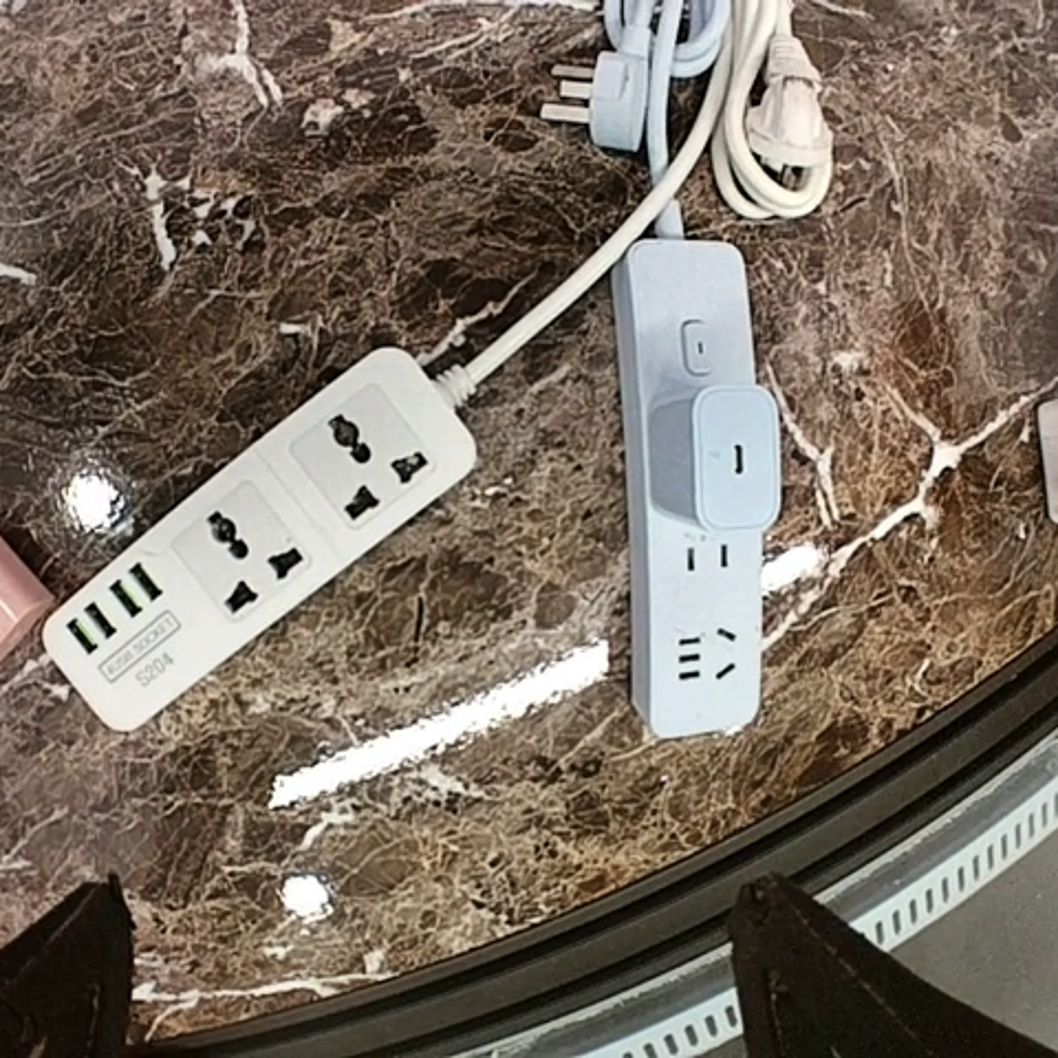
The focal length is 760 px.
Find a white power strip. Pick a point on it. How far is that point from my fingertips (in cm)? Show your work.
Where the fingertips would meet: at (442, 932), depth ≈ 9.2 cm
White power strip: at (378, 446), depth ≈ 23.3 cm
Forward = object depth − fingertip depth = 23.3 − 9.2 = 14.1 cm
Right of the fingertips ≈ -1.7 cm
Down from the fingertips ≈ -8.0 cm
Total distance = √(forward² + right² + down²) = √(14.1² + (-1.7)² + (-8.0)²) = 16.3 cm
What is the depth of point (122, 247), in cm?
25.0
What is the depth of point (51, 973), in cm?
6.8
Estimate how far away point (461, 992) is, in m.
0.293
